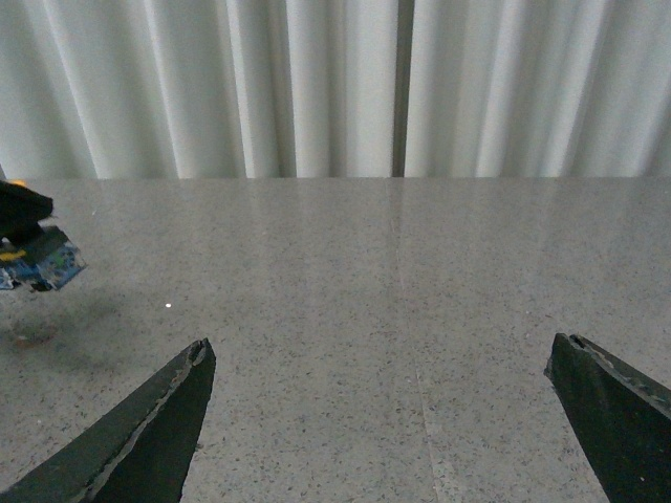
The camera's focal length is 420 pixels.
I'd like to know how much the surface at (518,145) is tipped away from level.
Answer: 89 degrees.
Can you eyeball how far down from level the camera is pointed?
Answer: 30 degrees.
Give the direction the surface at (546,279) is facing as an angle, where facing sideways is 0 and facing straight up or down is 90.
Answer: 90 degrees.
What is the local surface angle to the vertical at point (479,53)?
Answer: 1 degree.
